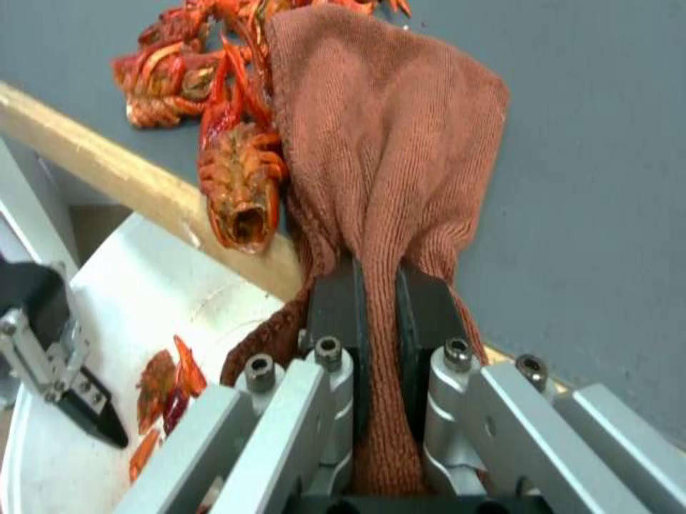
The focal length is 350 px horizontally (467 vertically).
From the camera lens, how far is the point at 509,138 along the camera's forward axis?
182 mm

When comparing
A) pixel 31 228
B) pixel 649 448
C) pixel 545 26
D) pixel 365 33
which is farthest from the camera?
pixel 31 228

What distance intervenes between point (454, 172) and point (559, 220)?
51mm

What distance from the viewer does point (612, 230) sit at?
149 millimetres

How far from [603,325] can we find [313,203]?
11.3 centimetres

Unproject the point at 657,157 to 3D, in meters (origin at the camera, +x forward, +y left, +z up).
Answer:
(0.172, -0.156, 0.038)

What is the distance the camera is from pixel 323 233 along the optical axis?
137 millimetres

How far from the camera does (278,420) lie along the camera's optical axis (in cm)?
6.7

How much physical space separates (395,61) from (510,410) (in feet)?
0.44

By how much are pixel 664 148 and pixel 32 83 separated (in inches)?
13.67

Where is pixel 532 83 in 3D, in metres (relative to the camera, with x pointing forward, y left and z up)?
(0.207, -0.112, 0.079)

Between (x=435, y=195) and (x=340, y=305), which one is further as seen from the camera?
(x=435, y=195)

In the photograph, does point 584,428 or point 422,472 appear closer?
point 584,428

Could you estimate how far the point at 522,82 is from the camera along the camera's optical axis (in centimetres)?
20.7

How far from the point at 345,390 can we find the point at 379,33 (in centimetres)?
13.3

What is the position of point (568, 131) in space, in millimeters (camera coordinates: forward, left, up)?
(184, -119, 51)

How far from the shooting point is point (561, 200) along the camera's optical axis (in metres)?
0.16

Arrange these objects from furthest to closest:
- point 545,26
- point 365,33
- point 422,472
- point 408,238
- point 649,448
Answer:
point 545,26
point 365,33
point 408,238
point 422,472
point 649,448

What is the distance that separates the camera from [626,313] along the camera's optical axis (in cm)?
12.9

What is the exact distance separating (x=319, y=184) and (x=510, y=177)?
0.10 metres

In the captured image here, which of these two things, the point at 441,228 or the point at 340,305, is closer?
the point at 340,305

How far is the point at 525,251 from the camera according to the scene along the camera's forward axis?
145 millimetres

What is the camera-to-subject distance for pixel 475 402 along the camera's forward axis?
7.8 cm
